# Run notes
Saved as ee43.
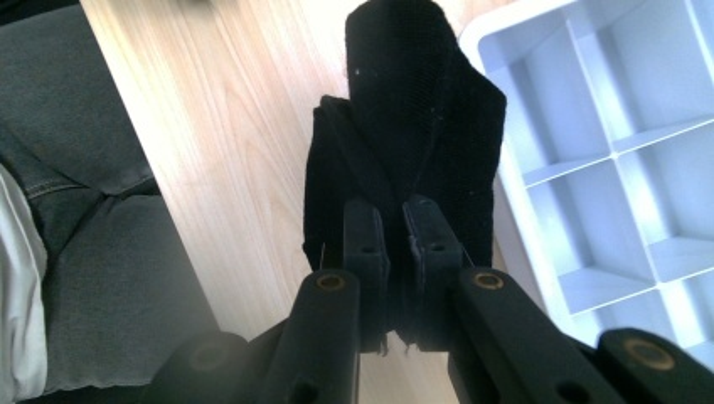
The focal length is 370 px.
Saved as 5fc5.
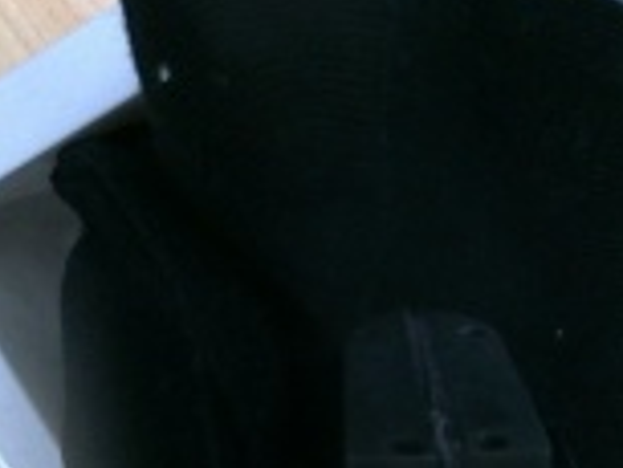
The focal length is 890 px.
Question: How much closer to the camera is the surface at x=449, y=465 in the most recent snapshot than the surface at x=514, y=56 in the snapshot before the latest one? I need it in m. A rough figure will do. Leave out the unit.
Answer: 0.14

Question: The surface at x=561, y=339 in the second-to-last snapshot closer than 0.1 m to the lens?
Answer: Yes.

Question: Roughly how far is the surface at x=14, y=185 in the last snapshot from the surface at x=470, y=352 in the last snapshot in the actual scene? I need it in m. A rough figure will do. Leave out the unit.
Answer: 0.06

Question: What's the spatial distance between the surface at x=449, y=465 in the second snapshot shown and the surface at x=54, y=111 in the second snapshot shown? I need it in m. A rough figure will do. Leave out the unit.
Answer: 0.06

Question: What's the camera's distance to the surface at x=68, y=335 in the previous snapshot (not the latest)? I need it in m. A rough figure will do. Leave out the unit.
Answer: 0.33

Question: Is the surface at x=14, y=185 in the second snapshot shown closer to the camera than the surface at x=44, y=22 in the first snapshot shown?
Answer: Yes.

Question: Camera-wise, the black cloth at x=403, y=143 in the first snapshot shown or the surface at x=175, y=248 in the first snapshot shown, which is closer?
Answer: black cloth at x=403, y=143 in the first snapshot shown

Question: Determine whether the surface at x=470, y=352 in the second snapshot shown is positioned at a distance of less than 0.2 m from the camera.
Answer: Yes.

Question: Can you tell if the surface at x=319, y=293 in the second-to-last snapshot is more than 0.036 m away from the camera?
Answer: Yes.

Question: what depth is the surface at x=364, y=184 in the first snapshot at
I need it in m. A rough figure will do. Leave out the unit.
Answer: 0.11

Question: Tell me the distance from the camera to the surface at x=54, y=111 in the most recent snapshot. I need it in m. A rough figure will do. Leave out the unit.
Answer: 0.10

